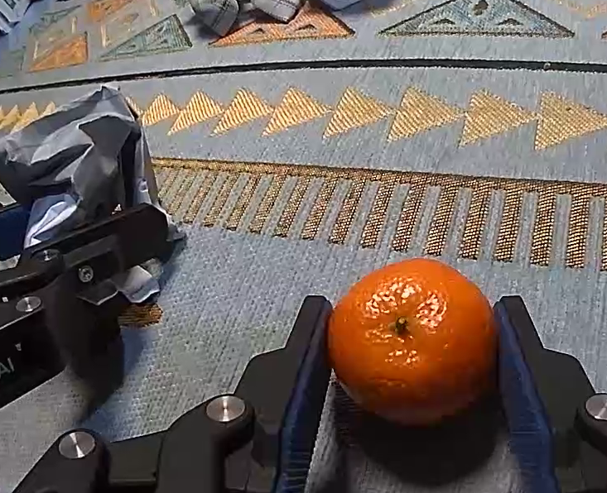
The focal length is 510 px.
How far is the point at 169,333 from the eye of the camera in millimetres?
170

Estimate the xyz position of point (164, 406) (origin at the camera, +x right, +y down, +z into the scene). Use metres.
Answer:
(-0.046, 0.052, 0.156)

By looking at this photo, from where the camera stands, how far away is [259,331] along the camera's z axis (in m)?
0.158

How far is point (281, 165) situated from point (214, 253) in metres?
0.043

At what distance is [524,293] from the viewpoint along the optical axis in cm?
13.2

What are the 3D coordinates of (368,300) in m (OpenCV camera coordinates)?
(0.014, 0.012, 0.108)

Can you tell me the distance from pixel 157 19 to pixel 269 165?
190 millimetres

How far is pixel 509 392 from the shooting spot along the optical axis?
94mm

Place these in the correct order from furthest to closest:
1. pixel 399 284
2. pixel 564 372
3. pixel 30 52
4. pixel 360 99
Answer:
pixel 30 52 → pixel 360 99 → pixel 399 284 → pixel 564 372

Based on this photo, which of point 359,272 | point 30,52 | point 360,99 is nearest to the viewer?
point 359,272

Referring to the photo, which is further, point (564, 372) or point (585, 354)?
point (585, 354)

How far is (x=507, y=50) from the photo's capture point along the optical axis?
184mm

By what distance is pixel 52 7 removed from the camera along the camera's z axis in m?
0.434

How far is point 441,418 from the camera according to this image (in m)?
0.105

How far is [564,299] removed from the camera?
0.127 metres

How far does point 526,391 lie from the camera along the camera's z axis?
83mm

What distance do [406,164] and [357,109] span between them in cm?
3.7

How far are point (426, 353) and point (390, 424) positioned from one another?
4.1cm

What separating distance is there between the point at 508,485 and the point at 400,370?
0.047 metres

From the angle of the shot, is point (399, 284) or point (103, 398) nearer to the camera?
point (399, 284)

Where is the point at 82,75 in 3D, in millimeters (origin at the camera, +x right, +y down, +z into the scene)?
(-153, -107, 308)

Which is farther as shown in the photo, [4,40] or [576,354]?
[4,40]

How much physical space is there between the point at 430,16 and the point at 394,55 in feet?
0.102
